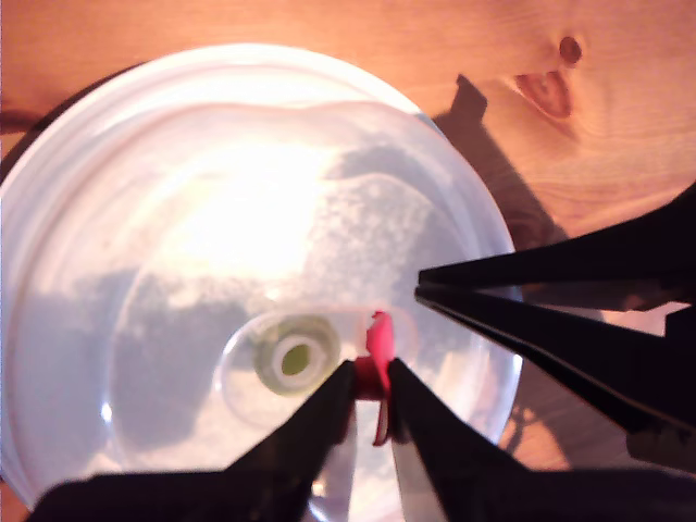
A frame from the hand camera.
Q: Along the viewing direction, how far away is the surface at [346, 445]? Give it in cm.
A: 11 cm.
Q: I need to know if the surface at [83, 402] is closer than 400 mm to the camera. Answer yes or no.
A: Yes.
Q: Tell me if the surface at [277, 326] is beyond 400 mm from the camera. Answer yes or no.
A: No.
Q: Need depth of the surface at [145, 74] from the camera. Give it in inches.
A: 6 in.
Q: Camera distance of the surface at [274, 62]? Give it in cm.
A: 17 cm.
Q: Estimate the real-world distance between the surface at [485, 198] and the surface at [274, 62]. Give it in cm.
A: 11 cm.
